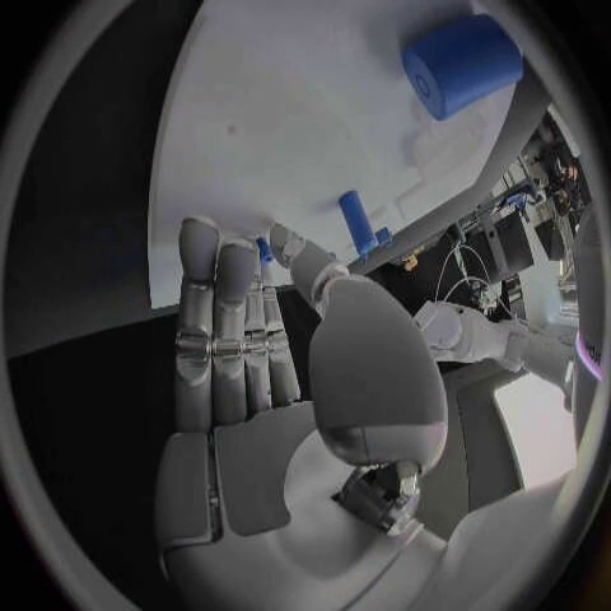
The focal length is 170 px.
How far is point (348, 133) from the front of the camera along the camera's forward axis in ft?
0.259

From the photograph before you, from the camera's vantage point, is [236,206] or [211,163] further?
[236,206]

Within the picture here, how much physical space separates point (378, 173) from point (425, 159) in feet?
0.184

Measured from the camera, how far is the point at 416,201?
19.9 cm

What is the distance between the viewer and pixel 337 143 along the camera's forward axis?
0.085m

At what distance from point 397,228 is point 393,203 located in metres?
0.128

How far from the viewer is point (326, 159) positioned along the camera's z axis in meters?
0.095

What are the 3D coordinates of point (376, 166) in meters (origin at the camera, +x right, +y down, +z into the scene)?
(0.061, -0.090, 0.114)

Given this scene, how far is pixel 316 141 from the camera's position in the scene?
0.079m

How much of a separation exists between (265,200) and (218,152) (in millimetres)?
48

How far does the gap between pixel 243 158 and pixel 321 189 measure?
0.068 m

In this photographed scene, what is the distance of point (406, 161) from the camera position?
114 mm

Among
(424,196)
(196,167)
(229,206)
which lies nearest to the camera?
(196,167)

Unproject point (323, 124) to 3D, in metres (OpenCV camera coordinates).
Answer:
(0.012, -0.075, 0.069)

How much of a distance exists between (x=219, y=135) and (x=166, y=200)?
0.040 metres

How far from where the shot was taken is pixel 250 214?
0.112 m

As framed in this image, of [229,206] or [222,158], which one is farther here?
[229,206]

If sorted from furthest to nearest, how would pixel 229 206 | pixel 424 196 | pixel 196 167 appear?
pixel 424 196 → pixel 229 206 → pixel 196 167

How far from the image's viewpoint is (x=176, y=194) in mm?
66

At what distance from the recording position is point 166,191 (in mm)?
62

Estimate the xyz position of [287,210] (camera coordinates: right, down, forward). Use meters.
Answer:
(-0.011, -0.060, 0.127)

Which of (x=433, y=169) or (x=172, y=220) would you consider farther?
(x=433, y=169)

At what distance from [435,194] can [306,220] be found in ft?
0.710
